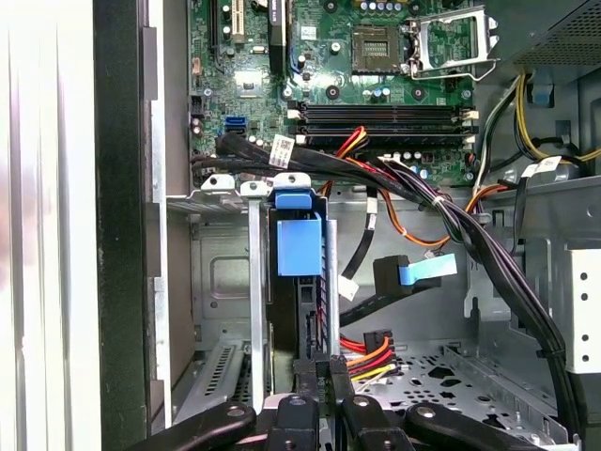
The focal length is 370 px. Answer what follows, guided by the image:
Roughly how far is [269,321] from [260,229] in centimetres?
4.4

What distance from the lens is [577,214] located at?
0.713ft

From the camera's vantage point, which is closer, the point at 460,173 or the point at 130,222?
the point at 130,222

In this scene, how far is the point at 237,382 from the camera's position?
0.238 m

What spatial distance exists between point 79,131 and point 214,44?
138 mm

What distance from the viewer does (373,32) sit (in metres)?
0.317

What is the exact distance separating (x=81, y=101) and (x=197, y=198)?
8.32 inches

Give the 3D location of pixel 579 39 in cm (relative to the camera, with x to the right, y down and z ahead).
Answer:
(19.9, -13.4, 26.1)

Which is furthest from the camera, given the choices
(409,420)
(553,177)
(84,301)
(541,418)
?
(84,301)

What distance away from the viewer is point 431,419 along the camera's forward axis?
102mm

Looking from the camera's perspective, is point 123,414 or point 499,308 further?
point 499,308

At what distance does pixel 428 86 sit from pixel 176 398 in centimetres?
30.7

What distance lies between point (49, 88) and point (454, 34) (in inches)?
13.90

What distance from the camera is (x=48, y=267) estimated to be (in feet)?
1.039

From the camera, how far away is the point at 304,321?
0.586ft

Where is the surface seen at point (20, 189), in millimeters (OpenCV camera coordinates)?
(-238, -34, 316)

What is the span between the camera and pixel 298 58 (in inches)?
12.12

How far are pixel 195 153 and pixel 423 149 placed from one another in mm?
191

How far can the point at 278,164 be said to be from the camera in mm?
247

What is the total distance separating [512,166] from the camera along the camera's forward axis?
337 mm

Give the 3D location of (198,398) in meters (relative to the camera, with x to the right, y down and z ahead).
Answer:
(-0.057, 0.097, 0.212)

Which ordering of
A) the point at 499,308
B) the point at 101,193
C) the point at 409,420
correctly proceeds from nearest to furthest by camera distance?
1. the point at 409,420
2. the point at 101,193
3. the point at 499,308

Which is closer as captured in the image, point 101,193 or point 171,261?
point 101,193
